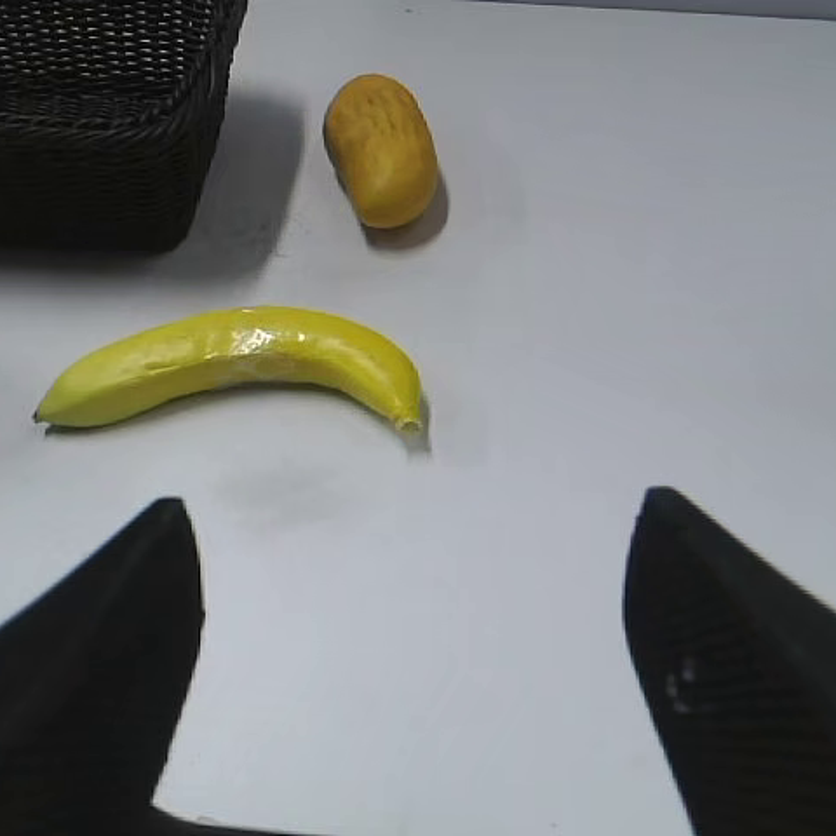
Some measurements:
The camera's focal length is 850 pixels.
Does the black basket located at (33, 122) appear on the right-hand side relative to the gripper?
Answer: no
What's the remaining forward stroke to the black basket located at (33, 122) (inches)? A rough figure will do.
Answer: 14
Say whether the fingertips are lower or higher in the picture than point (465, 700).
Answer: higher
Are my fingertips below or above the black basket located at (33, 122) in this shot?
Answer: below
